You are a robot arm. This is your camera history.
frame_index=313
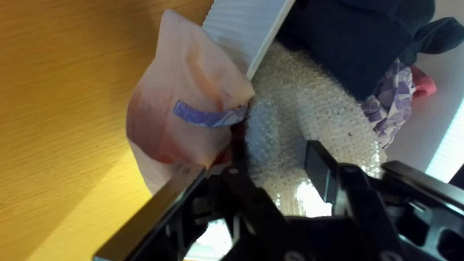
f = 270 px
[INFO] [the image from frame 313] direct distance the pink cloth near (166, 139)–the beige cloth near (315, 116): 9.7 cm
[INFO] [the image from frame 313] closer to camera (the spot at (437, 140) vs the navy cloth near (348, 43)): the navy cloth near (348, 43)
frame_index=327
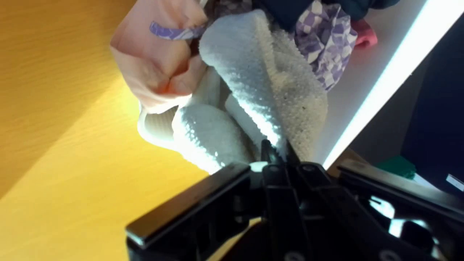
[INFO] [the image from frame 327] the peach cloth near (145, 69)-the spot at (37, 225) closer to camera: the peach cloth near (145, 69)
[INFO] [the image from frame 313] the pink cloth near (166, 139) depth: 16.1 cm
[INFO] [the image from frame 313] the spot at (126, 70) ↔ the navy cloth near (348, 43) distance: 21.6 cm
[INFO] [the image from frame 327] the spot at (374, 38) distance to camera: 37.3 cm
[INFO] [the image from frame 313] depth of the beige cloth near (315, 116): 17.6 cm
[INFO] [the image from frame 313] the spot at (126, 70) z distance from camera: 28.1 cm
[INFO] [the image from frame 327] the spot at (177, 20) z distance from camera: 21.8 cm
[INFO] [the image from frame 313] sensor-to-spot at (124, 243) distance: 8.2 cm
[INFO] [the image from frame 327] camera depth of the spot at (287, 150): 14.9 cm
